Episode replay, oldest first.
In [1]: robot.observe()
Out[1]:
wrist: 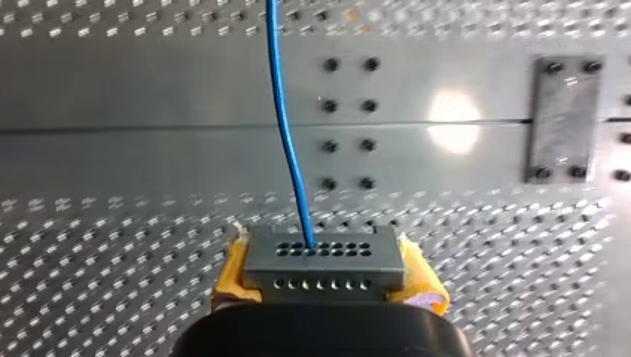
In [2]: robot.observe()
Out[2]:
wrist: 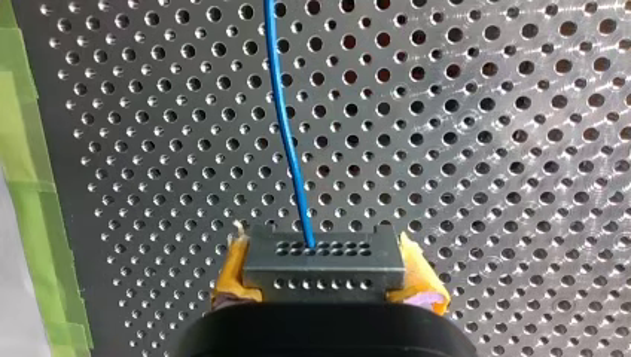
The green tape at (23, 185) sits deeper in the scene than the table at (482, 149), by 5.8 cm.
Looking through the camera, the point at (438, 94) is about 27.1 cm away.
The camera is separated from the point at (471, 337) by 33.0 cm.
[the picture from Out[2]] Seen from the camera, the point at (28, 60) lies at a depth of 29.9 cm.
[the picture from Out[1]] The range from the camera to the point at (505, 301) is 38.7 cm.
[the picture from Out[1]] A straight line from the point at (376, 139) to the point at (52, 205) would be 25.6 cm long.
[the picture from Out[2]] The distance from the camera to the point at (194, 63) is 28.4 cm.
